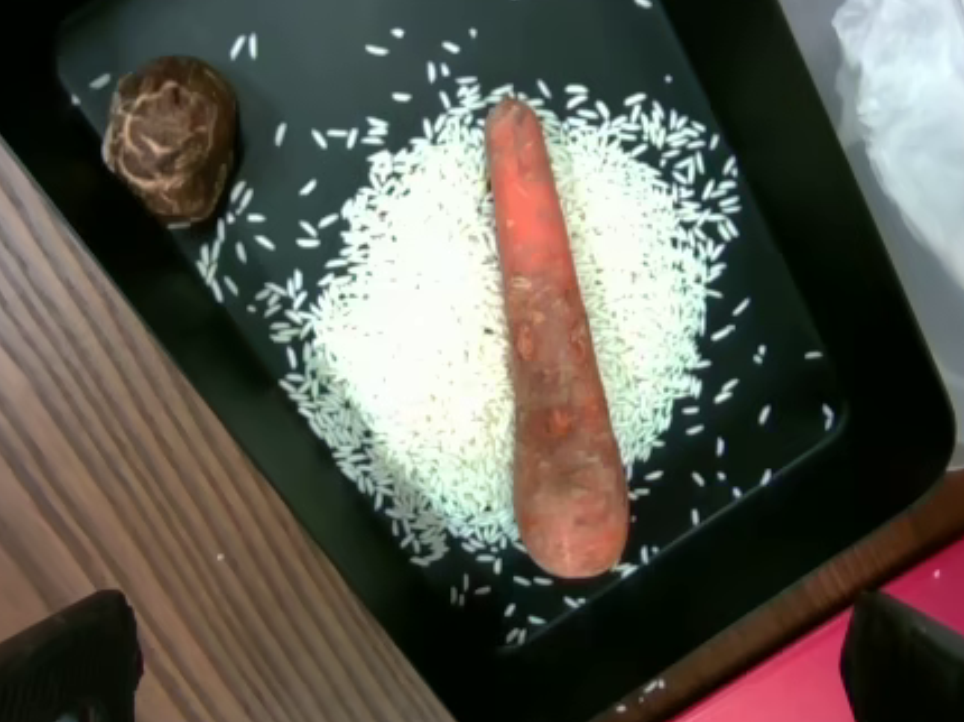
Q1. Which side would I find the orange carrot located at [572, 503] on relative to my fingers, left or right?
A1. Right.

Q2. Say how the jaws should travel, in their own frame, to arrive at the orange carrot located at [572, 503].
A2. 0.023m to the right / 0.059m down / 0.108m forward.

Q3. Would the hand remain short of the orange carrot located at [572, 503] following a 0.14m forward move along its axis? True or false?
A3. False.

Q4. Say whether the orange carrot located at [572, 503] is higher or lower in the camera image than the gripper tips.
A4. Higher.

